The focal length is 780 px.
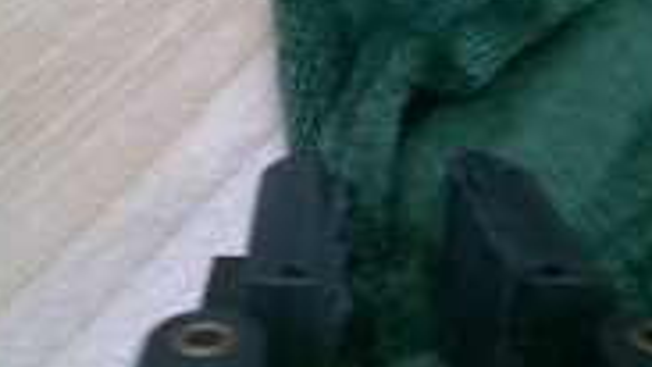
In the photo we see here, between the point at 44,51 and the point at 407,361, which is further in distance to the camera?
the point at 44,51

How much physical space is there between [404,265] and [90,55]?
0.205ft

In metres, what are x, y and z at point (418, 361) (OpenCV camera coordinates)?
(0.010, 0.020, 0.087)

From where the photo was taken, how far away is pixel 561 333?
73 mm

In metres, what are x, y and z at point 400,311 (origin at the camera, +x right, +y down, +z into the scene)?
(0.009, 0.015, 0.092)

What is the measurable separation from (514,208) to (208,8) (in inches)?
2.60

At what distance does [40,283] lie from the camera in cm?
11.1

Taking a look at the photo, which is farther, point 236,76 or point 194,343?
point 236,76

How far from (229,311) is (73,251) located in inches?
2.01

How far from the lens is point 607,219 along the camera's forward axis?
99 mm

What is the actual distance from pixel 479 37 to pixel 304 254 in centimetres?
4.3

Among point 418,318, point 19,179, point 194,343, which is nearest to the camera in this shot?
point 194,343

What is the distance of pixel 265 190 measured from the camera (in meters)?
0.087

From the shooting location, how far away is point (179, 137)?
11.9 centimetres

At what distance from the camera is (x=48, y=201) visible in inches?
4.52

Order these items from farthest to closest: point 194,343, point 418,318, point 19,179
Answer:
point 19,179
point 418,318
point 194,343

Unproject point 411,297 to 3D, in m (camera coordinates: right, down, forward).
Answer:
(0.010, 0.014, 0.093)

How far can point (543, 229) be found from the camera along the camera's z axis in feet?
0.257

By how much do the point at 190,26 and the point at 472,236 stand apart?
0.209 ft

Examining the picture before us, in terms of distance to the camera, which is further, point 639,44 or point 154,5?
point 154,5

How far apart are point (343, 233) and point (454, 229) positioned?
1.3cm

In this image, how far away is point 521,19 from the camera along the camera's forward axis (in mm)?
101

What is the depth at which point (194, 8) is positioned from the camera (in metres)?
0.125
